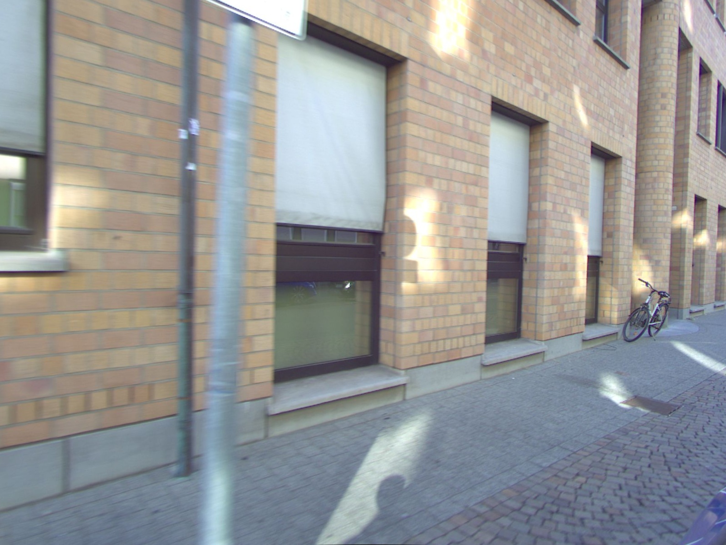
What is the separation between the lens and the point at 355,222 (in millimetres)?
4640

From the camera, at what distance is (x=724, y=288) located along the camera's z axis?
15651 mm

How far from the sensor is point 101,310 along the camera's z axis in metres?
2.85

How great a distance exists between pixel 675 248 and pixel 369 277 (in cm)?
1141

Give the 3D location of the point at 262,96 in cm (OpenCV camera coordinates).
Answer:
(-34, -57, 152)

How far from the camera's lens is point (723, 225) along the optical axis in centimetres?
1562

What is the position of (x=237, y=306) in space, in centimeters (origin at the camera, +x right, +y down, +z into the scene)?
(-98, 26, 353)

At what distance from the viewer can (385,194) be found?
4.83 m

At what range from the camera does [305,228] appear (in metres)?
4.53

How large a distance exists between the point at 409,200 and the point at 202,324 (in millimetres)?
2423

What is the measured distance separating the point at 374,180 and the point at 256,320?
6.49ft

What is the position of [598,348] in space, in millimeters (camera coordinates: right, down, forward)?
(4000, 1242, 7588)

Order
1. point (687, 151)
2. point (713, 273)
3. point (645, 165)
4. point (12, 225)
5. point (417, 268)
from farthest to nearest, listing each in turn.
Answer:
point (713, 273) → point (687, 151) → point (645, 165) → point (417, 268) → point (12, 225)

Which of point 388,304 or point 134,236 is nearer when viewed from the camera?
point 134,236

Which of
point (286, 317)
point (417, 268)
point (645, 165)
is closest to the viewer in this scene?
point (286, 317)

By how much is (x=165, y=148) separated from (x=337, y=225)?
5.87 ft

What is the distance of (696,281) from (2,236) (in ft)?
55.0

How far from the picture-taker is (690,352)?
7797 mm

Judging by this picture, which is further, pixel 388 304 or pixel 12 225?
pixel 388 304

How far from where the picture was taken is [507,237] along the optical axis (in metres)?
6.46

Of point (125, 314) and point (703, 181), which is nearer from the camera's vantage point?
point (125, 314)

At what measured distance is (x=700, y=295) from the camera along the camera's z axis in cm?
1374

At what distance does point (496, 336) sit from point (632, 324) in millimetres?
4392
